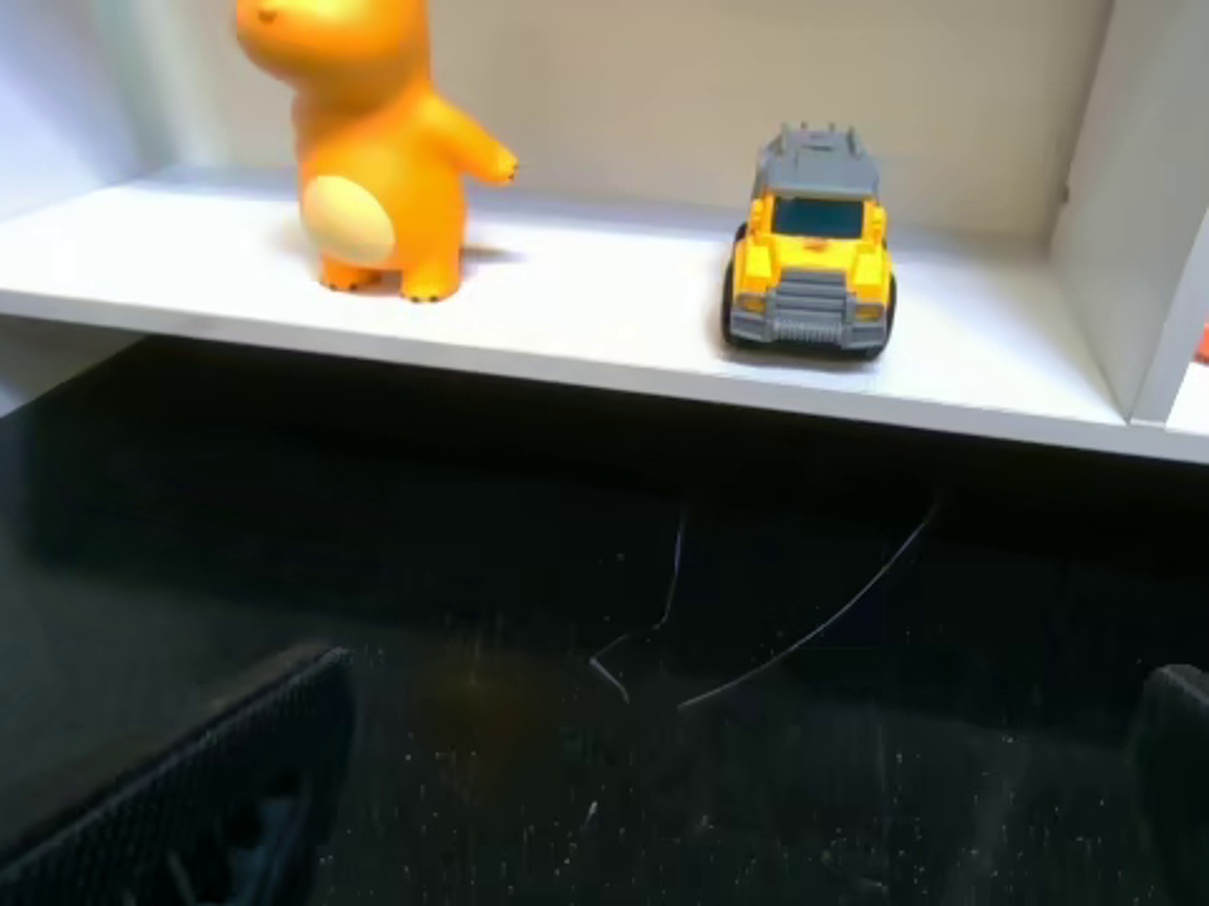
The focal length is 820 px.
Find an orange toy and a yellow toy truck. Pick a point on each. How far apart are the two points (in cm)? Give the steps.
Orange toy: at (386, 142), depth ≈ 30.9 cm
Yellow toy truck: at (812, 290), depth ≈ 28.4 cm
Offset across the image ≈ 17.0 cm
Depth offset = 30.9 - 28.4 = 2.5 cm
Distance = sqrt(offset across the image^2 + depth offset^2) = sqrt(17.0^2 + 2.5^2) = 17.2 cm
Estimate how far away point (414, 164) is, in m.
0.316
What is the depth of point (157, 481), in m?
0.385
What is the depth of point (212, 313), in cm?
33.0
